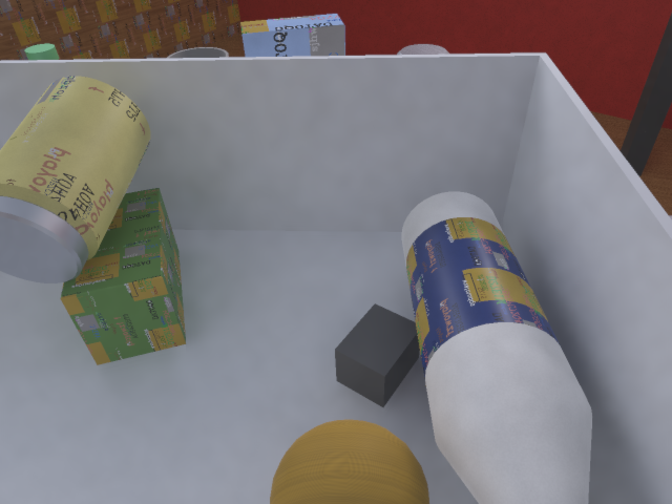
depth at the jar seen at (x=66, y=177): 309 millimetres
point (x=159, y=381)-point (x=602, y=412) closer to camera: point (x=602, y=412)
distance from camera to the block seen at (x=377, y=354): 329 millimetres
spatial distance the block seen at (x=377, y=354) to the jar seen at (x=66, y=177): 226 millimetres
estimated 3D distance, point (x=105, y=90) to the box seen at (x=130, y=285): 141 millimetres
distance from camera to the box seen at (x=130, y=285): 337 millimetres
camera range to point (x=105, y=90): 357 millimetres
